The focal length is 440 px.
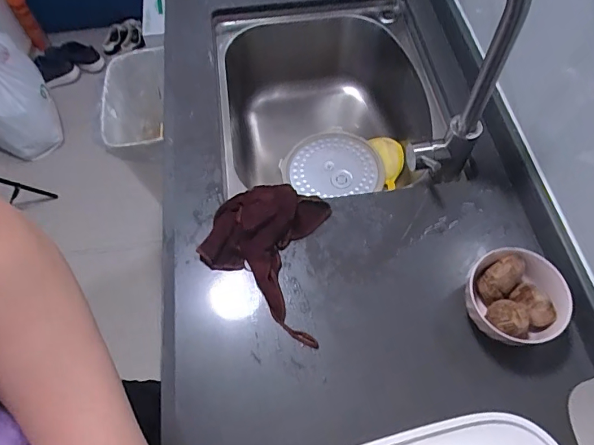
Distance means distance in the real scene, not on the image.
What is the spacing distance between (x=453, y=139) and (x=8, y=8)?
2.31 metres

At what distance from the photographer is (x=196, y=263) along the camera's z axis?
59.7cm

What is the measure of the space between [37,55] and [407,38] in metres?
2.08

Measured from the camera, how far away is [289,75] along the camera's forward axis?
100.6cm

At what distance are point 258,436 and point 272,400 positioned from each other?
47 mm

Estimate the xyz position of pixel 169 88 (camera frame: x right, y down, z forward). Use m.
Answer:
(-0.228, -0.239, 0.778)

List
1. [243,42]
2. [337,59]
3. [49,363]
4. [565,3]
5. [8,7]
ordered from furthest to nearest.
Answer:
[8,7], [337,59], [243,42], [565,3], [49,363]

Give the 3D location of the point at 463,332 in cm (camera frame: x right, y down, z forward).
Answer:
(21.4, 14.2, 56.1)

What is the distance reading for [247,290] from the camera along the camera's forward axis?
57.4cm

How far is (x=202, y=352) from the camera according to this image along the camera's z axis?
0.55 meters

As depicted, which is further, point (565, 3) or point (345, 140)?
point (345, 140)

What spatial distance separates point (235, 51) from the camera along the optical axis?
0.88 metres

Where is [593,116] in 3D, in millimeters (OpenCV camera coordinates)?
(431, -155, 633)

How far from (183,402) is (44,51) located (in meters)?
2.25

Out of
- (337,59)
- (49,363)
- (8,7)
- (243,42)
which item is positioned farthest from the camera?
(8,7)

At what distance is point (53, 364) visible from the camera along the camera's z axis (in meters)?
0.29

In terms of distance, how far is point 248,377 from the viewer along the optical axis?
534mm

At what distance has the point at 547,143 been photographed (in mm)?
657

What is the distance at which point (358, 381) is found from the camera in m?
0.54

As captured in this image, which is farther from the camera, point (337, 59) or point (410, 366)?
point (337, 59)

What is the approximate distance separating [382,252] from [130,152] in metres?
0.59

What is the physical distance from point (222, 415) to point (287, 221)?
260 mm

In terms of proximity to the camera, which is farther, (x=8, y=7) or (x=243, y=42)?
(x=8, y=7)
